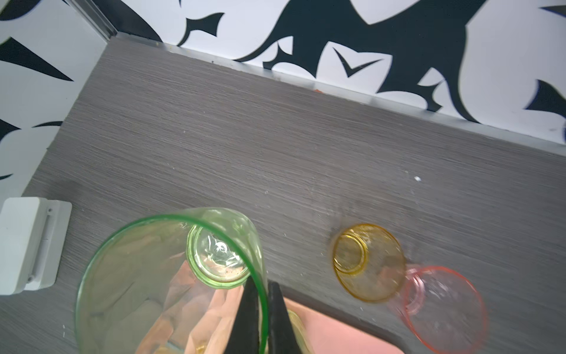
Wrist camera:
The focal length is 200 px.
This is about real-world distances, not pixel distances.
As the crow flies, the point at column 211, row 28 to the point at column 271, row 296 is 47.4 cm.
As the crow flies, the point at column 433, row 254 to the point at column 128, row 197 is 54.0 cm.
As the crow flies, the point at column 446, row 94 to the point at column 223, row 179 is 42.4 cm.
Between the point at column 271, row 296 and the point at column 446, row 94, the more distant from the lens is the point at column 446, row 94.
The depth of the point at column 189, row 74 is 43.0 cm.
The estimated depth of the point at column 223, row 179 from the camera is 37.0 cm.
